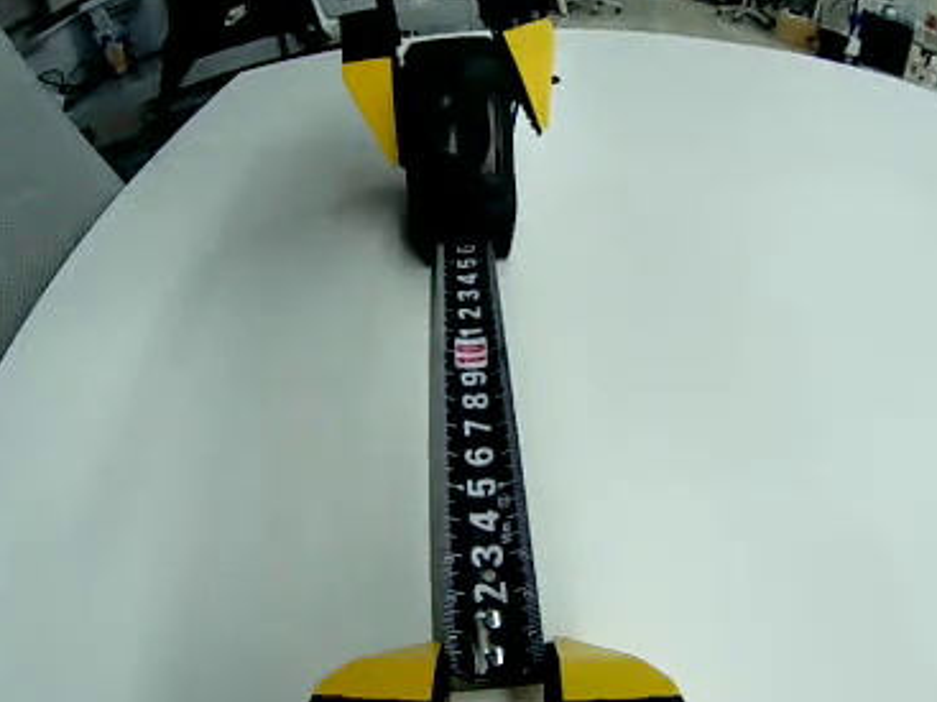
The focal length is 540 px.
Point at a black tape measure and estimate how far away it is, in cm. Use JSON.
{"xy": [491, 631], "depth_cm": 11.4}
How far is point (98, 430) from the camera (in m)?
0.179
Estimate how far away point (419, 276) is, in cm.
22.3
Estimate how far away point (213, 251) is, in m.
0.251
